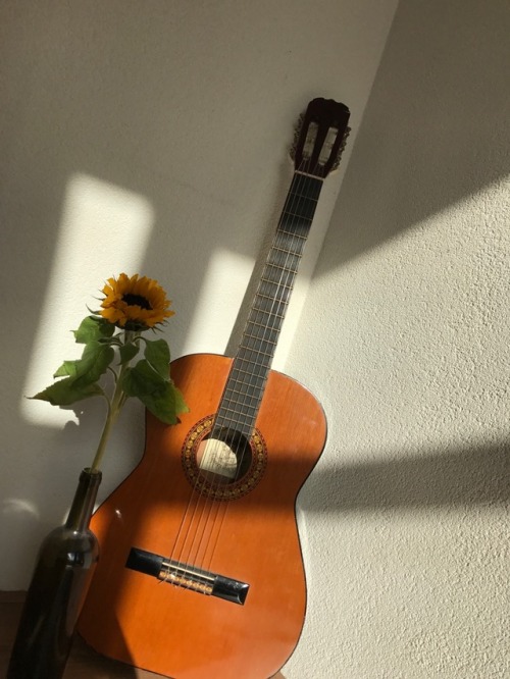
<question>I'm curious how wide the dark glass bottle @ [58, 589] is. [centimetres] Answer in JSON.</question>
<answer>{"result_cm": 8}</answer>
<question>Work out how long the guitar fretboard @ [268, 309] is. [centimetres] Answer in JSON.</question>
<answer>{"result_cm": 42}</answer>
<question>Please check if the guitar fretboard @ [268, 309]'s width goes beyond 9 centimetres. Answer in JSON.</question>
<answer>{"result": false}</answer>
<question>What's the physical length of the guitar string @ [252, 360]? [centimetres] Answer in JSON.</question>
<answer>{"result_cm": 66}</answer>
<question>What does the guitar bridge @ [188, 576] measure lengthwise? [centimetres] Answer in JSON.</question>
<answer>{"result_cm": 19}</answer>
